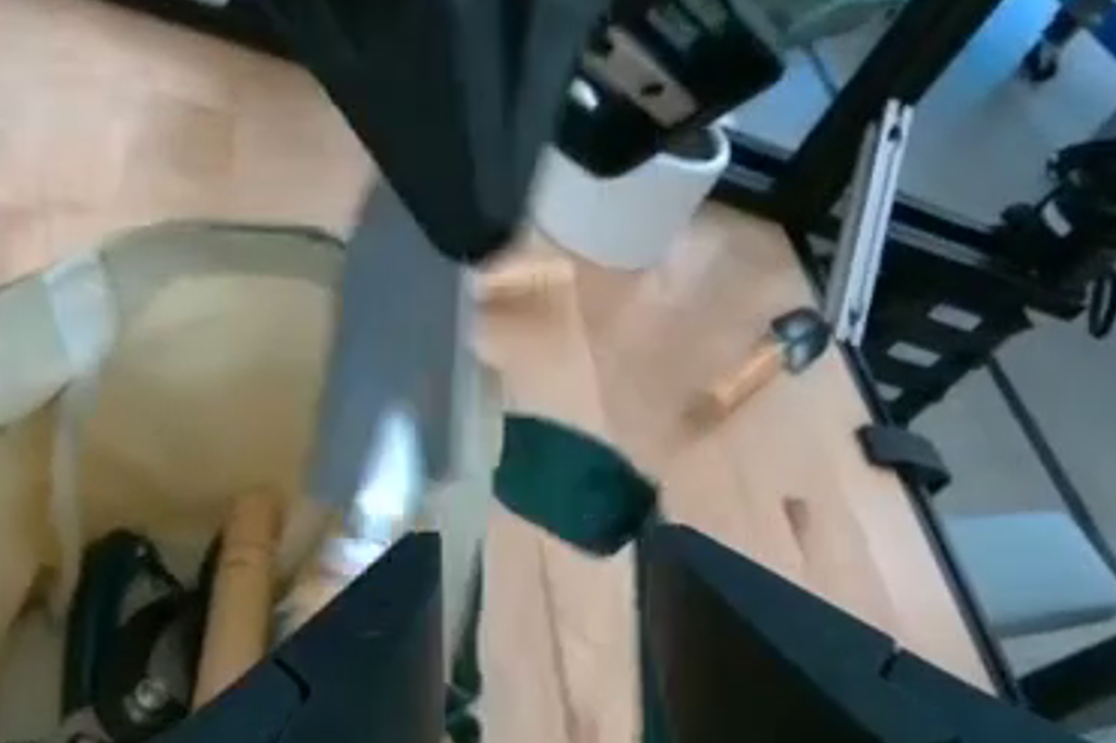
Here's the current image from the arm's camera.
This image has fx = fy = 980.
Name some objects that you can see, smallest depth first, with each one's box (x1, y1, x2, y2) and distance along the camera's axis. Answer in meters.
1. wooden tool handle: [193, 490, 286, 710]; 0.265 m
2. wooden tool handle: [695, 337, 788, 418]; 0.493 m
3. wooden handle garden tool: [695, 307, 830, 421]; 0.557 m

